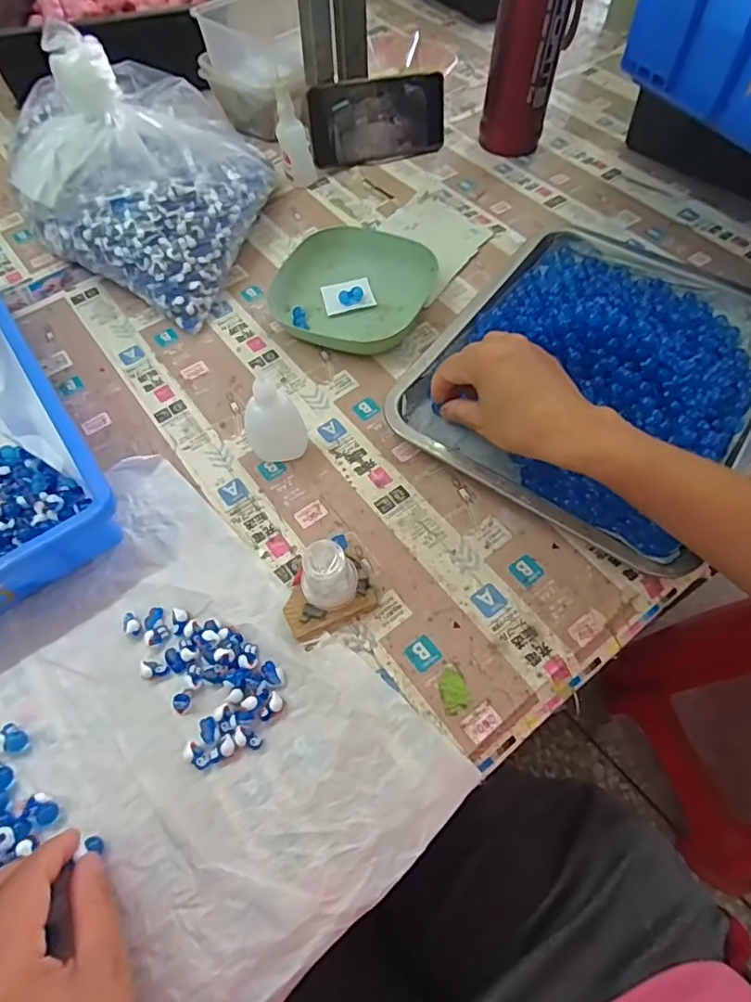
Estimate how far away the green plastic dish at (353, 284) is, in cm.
53.0
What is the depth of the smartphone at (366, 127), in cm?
64.0
